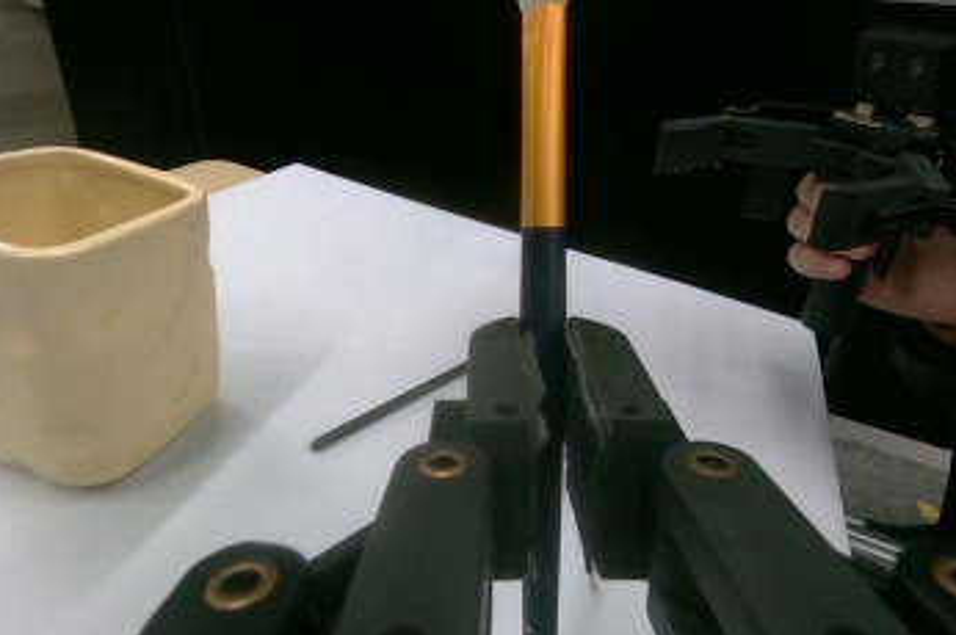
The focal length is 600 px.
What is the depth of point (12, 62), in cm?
132.2
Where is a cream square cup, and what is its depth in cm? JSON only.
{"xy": [62, 307], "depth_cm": 19.1}
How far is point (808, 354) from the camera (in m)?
0.451
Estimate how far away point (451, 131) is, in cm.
95.4
